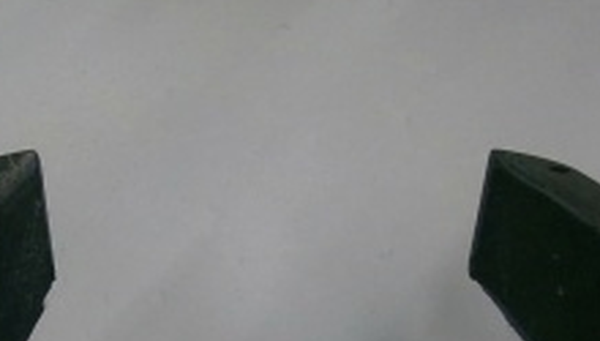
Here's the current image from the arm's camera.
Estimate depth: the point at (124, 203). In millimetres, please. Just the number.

179

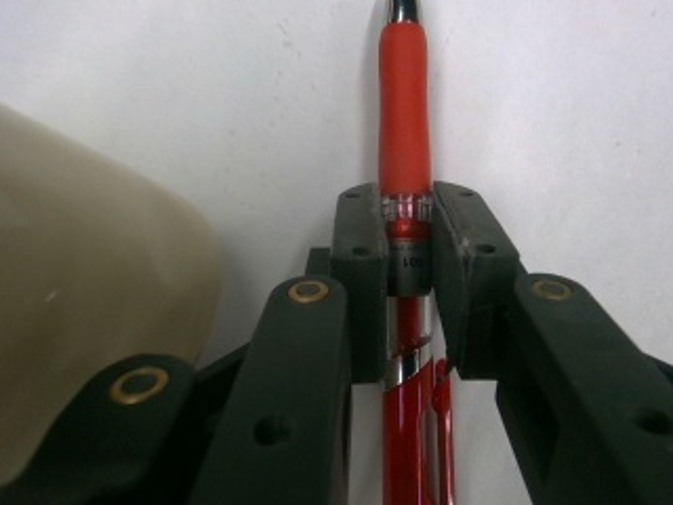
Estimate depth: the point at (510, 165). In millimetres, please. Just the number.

109

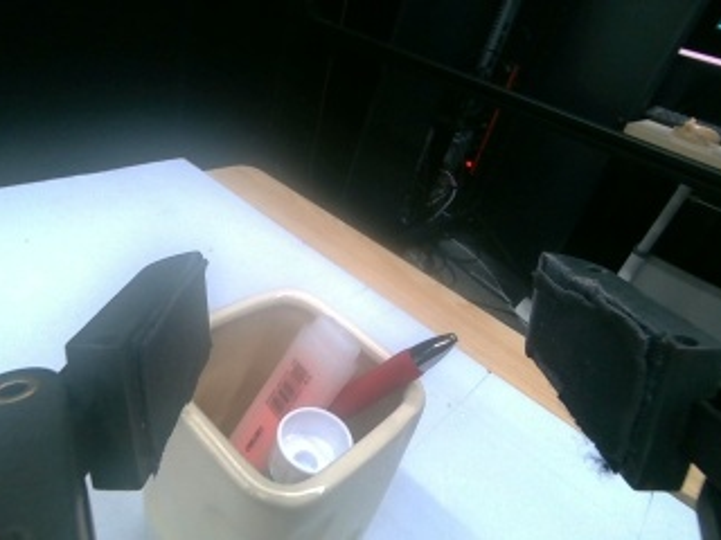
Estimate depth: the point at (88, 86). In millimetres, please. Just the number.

926

